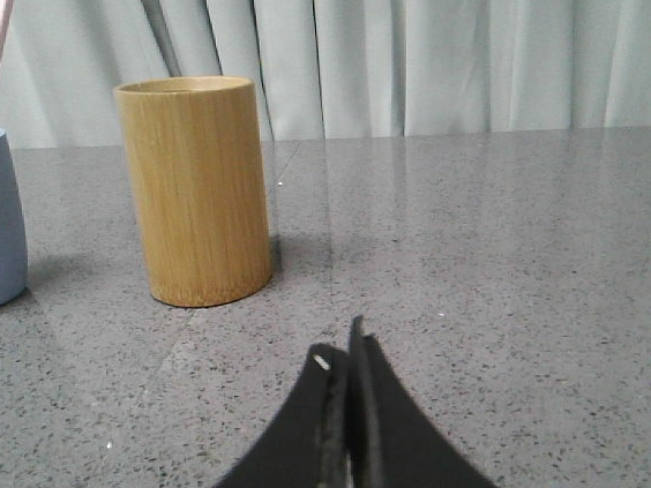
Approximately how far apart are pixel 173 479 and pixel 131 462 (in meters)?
0.02

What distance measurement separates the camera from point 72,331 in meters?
0.34

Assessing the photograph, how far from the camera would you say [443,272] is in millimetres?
376

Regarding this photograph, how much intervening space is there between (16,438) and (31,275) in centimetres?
19.0

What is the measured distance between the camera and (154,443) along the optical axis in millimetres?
247

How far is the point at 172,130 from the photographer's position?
0.31 metres

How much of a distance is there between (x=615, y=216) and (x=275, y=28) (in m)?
0.47

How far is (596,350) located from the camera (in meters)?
0.29

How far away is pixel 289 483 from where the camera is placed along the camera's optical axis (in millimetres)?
68

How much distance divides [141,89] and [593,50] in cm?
56.6

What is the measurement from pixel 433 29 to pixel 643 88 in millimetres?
267

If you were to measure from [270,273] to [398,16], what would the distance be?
0.45m

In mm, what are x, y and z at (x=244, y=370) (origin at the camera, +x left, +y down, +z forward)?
(41, 64, 290)

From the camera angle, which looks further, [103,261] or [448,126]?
[448,126]

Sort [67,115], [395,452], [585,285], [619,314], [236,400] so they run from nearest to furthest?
[395,452] < [236,400] < [619,314] < [585,285] < [67,115]

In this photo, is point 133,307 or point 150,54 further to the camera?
point 150,54

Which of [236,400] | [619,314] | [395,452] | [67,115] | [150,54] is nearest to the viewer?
[395,452]

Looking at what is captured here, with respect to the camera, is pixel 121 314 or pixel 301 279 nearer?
pixel 121 314

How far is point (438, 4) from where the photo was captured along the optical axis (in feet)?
2.21

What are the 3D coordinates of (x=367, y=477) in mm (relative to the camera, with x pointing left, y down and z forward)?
(-5, 30, 74)

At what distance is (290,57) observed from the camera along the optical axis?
73.2 cm

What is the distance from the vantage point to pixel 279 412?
0.09m

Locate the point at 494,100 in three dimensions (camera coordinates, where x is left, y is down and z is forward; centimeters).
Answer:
(-21.7, -18.4, 72.4)
